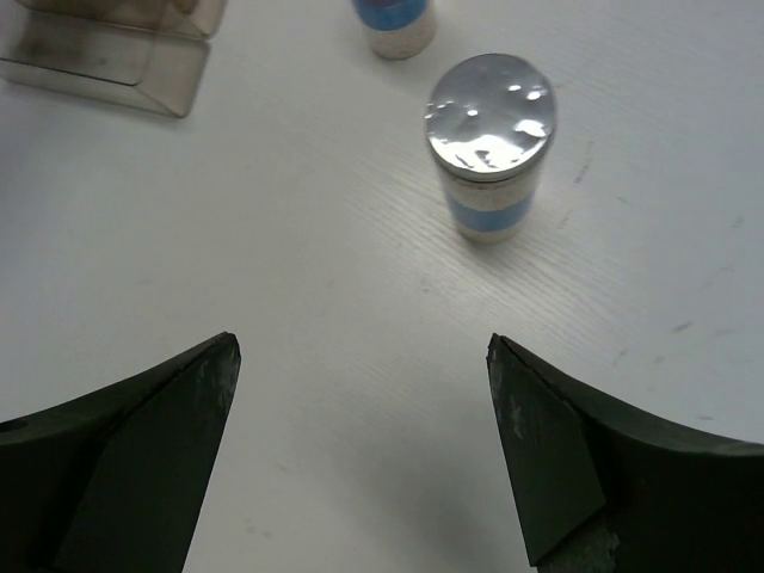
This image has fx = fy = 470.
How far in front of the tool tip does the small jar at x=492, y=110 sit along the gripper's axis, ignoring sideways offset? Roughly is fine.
11cm
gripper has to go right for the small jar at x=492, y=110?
Yes
